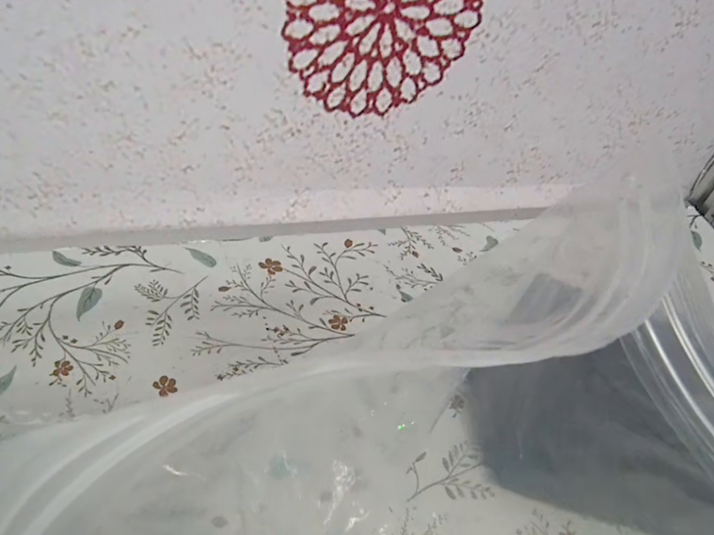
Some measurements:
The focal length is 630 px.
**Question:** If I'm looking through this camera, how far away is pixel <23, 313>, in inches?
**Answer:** Close to 16.7in.

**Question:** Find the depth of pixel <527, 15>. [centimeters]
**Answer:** About 54.3cm from the camera.

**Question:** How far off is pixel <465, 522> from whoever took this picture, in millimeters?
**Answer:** It's about 390mm away.

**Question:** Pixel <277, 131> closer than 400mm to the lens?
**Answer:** no

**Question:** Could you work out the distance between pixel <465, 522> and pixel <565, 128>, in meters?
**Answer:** 0.390m or so.

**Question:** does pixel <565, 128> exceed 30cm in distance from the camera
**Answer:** yes

